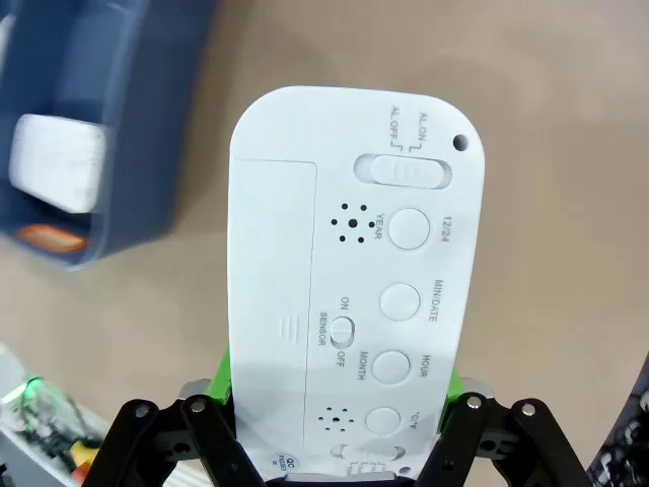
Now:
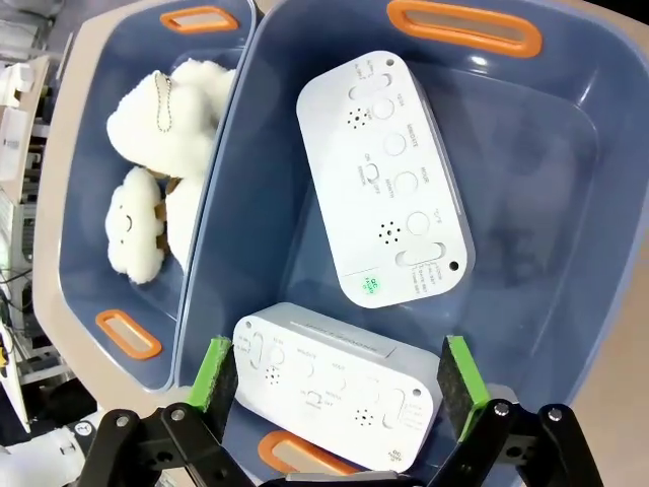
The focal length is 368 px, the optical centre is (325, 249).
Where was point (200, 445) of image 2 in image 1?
on the gripper
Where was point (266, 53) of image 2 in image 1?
out of view
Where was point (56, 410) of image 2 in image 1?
out of view
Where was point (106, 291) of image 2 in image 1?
out of view
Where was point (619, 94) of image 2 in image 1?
out of view
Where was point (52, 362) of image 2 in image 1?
out of view
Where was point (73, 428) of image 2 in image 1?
out of view
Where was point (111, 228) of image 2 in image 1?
out of view
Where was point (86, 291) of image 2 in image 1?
out of view
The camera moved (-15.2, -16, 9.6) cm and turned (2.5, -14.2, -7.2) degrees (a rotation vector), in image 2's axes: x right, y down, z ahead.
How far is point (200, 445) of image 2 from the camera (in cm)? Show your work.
Match in image 1: it moves with the camera, so can't triangulate
Depth ≈ 8.0 cm
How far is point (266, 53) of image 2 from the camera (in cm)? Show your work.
Match in image 1: out of view, so can't triangulate
Depth ≈ 17.9 cm
